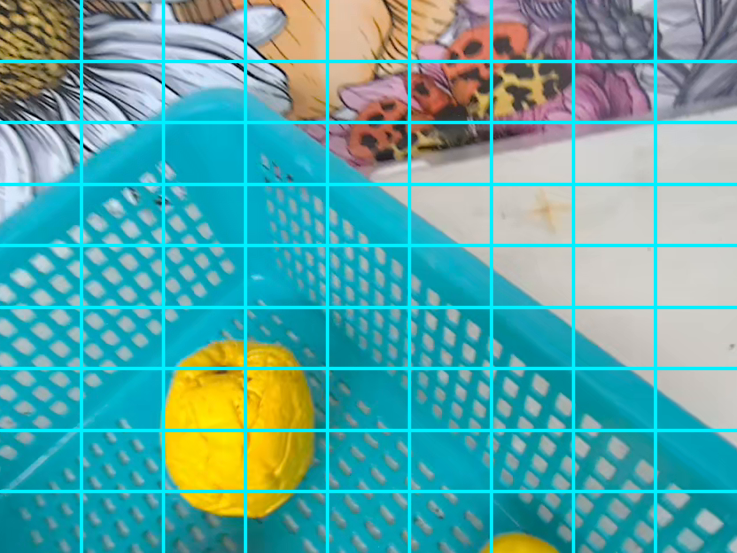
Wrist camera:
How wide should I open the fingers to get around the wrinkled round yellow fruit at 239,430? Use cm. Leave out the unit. 6.5
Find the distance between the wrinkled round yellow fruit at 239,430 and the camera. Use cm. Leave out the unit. 24.1
